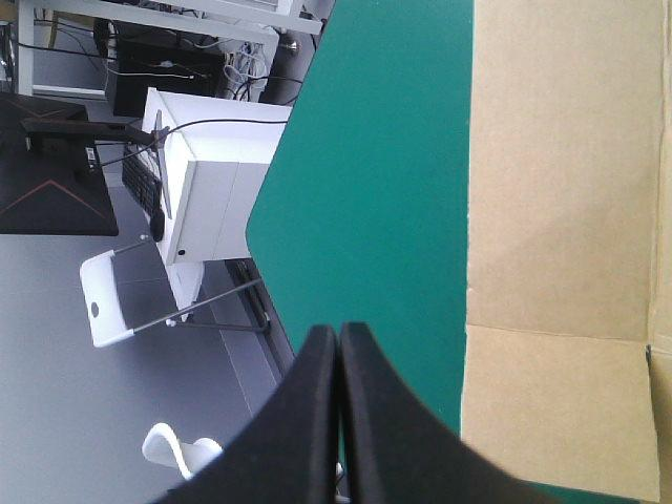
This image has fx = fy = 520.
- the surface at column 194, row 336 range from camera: 2.60 m
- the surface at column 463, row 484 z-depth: 0.06 m
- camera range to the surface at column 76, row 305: 2.47 m
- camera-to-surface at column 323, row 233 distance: 0.55 m
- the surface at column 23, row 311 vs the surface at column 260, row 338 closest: The surface at column 23, row 311
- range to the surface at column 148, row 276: 2.65 m
